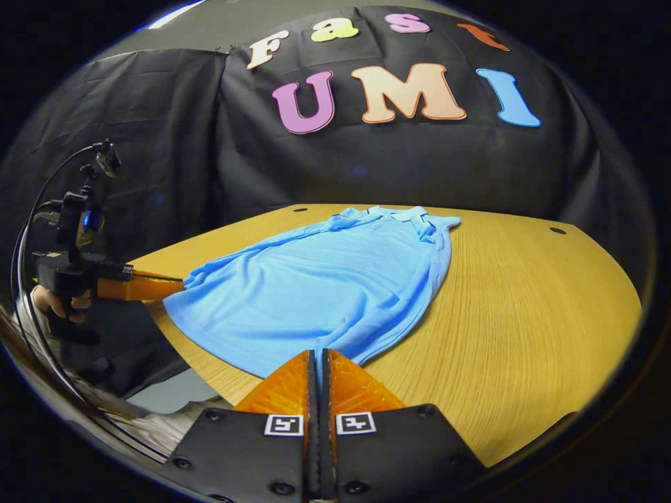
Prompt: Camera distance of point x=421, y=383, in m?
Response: 0.12 metres

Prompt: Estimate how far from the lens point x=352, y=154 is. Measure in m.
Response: 0.75 metres

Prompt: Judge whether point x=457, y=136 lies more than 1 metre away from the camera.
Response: No

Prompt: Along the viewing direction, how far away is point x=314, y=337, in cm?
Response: 18 centimetres

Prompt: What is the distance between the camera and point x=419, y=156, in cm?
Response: 65 centimetres

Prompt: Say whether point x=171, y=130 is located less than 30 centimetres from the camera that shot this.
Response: No

